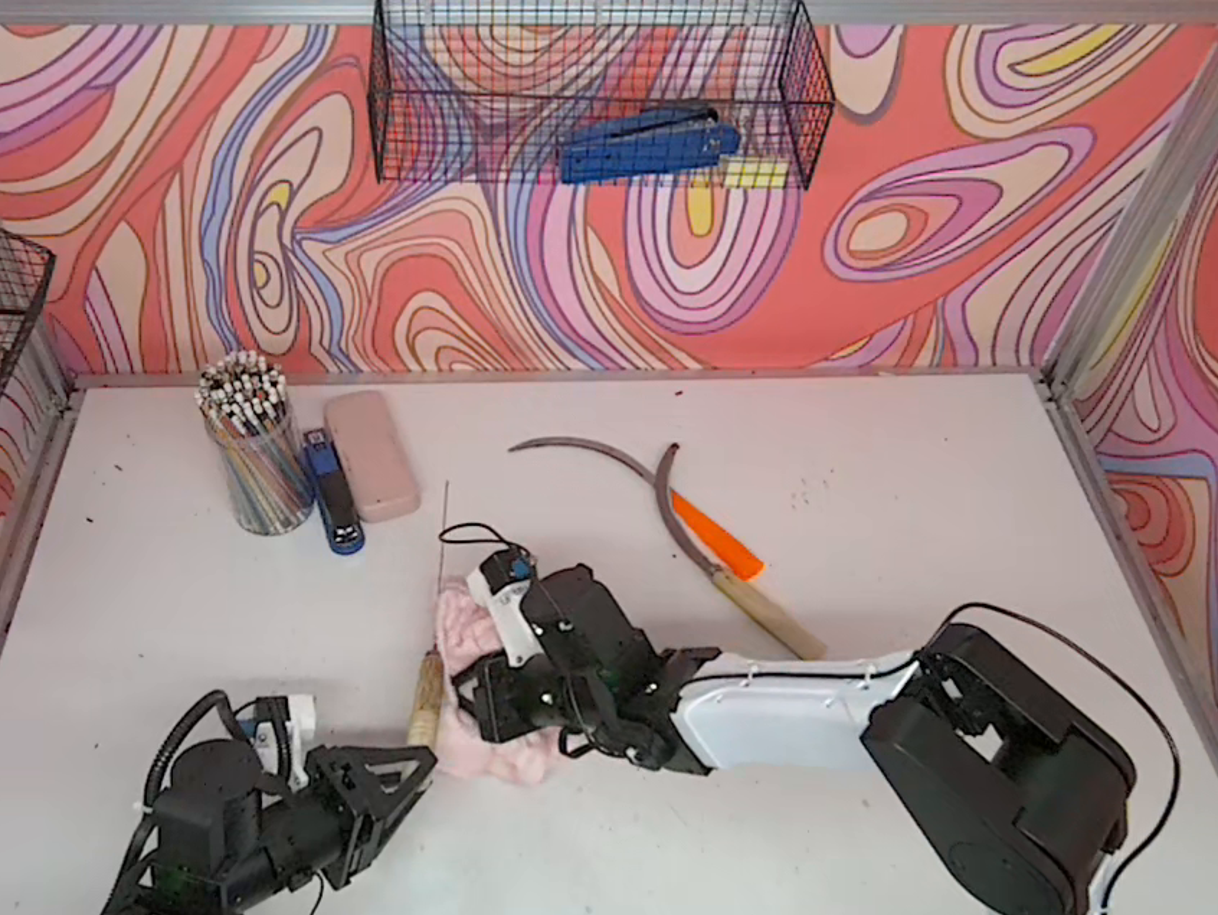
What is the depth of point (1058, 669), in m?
0.546
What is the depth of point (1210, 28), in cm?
92.6
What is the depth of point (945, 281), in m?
1.175
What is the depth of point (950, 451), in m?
1.166
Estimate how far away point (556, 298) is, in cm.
119.1
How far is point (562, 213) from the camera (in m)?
1.117
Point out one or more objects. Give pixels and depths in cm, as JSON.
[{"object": "blue black stapler", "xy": [330, 484], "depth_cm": 107.9}, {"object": "blue tool in basket", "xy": [696, 139], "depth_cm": 87.4}, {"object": "pink eraser block", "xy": [376, 451], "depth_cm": 112.4}]
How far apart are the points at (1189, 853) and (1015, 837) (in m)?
0.538
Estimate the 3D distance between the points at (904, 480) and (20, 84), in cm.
96.7
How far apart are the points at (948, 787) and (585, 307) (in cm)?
78.1
